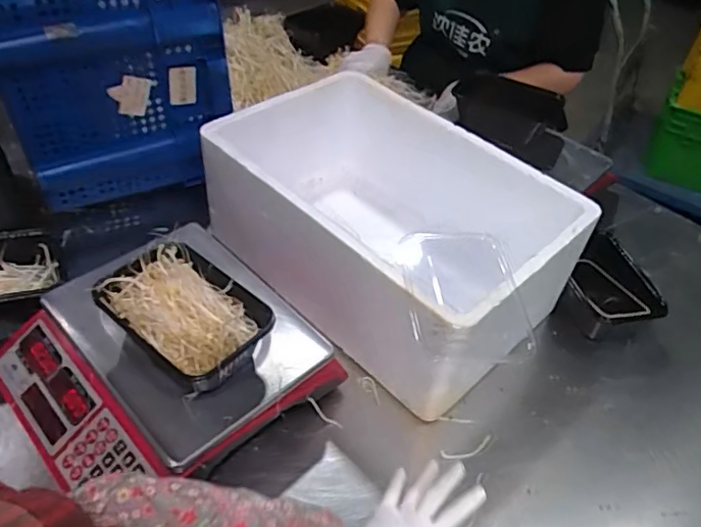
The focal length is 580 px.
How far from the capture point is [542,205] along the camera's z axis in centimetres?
84.2

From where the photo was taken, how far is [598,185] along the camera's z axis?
0.991m

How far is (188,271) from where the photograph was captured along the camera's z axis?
2.135ft

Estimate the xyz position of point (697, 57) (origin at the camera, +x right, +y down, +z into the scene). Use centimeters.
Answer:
(123.7, -73.3, 206.1)

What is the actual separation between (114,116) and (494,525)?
2.496 ft

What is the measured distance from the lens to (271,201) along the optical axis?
2.531 ft

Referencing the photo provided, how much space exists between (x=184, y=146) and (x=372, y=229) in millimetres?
346

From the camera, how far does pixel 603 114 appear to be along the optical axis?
8.152ft

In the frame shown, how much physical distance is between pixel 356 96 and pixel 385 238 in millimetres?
247

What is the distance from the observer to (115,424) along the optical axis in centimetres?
62.6

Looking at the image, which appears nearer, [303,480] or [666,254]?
[303,480]

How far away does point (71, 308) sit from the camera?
0.697 metres

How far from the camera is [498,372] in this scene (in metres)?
0.797

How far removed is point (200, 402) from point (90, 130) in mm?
490

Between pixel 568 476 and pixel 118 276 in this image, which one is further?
pixel 568 476

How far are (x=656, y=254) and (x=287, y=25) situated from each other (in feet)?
3.083

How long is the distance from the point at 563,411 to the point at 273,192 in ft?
1.574

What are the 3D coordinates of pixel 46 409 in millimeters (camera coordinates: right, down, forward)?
(-341, 163, 651)

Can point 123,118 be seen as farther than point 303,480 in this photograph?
Yes

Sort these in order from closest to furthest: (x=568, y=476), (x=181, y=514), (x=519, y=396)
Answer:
(x=181, y=514)
(x=568, y=476)
(x=519, y=396)

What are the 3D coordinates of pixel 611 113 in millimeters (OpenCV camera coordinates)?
(1115, -638, 2469)

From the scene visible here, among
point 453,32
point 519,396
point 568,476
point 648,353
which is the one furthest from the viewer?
point 453,32

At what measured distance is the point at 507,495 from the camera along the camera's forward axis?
0.677 meters
